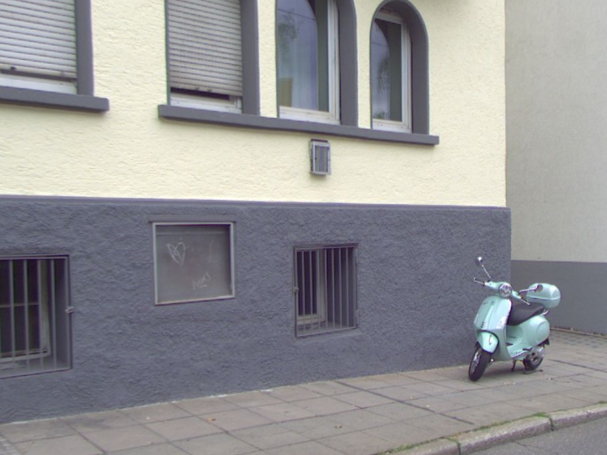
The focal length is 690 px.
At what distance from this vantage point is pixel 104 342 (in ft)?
19.4

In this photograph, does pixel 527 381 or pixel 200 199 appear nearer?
pixel 200 199

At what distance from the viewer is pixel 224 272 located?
681 centimetres

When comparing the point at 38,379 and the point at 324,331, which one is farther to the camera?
the point at 324,331

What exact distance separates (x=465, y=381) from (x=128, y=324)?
3.94 meters

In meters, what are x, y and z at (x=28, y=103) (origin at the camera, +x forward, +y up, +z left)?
(5.61, 0.94, 2.19)

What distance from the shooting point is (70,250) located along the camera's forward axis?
580cm

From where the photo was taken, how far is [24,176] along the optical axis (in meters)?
5.68

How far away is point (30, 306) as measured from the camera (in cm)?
634

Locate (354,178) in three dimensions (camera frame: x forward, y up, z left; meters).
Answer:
(7.97, 0.53, -0.58)

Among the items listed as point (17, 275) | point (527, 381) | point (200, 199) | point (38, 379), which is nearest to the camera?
point (38, 379)

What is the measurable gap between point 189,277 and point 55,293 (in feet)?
3.92

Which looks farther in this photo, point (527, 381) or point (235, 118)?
point (527, 381)

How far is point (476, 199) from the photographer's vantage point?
936 cm

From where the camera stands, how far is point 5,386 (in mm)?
5438

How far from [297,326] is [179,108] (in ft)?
9.22

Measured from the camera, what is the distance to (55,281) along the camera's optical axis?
20.2 ft

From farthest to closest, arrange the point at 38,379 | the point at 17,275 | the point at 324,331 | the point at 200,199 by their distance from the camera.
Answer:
the point at 324,331 → the point at 200,199 → the point at 17,275 → the point at 38,379

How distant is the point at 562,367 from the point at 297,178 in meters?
4.62

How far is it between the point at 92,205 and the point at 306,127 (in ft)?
8.25

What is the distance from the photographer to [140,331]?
20.2 feet

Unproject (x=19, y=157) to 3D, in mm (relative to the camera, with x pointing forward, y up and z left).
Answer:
(5669, 541, 2288)

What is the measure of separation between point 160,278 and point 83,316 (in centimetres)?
78
